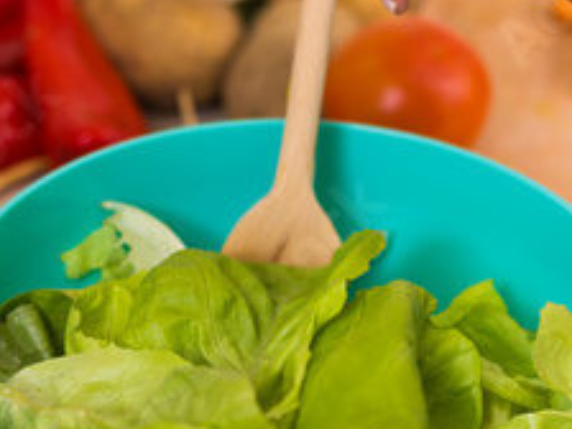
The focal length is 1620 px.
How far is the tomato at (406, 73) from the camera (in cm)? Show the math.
Opposite edges: (329, 61), (491, 94)
Physical size ≈ 7.1 cm
Apparent size = √((491 − 329)² + (94 − 61)²) = 165 px
Distance = focal length × physical size ÷ apparent size = 1620 × 7.1 ÷ 165 = 69.7 cm
